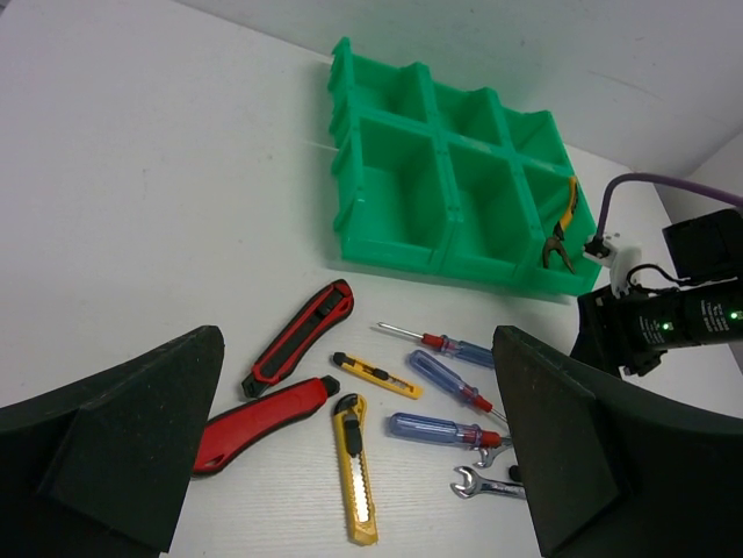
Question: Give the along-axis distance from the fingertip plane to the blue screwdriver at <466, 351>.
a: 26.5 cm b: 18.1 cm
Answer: b: 18.1 cm

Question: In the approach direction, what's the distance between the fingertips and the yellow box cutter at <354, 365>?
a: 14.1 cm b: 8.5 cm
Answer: a: 14.1 cm

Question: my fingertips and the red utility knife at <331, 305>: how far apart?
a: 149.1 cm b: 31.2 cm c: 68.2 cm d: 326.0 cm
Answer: b: 31.2 cm

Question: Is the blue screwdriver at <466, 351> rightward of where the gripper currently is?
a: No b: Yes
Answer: b: Yes

